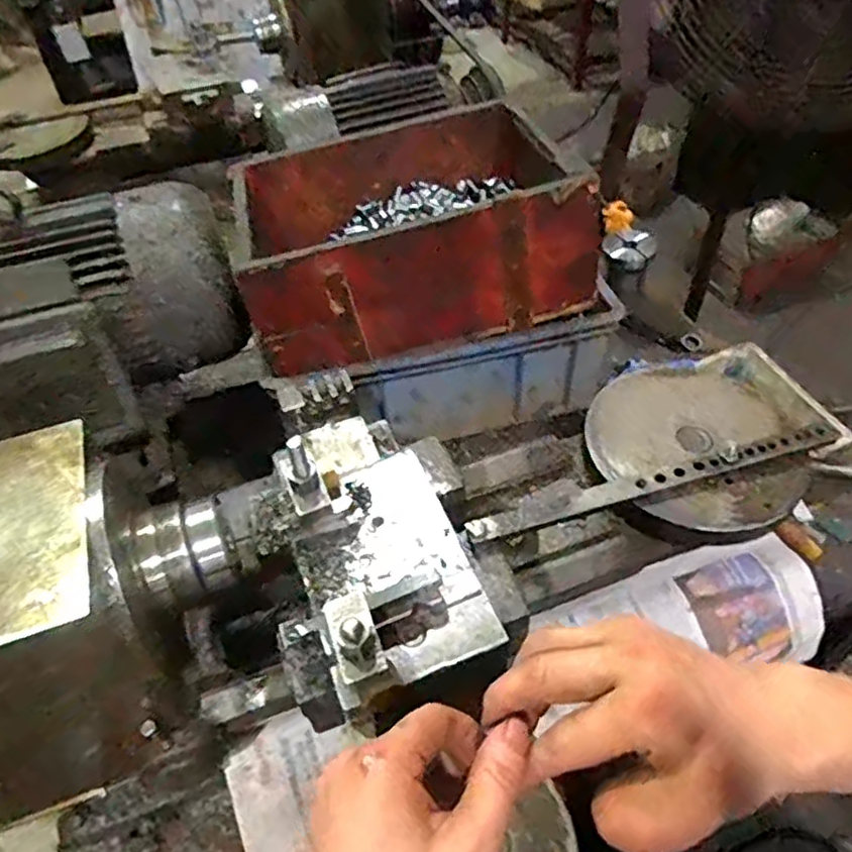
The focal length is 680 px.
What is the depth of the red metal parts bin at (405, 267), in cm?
74.5
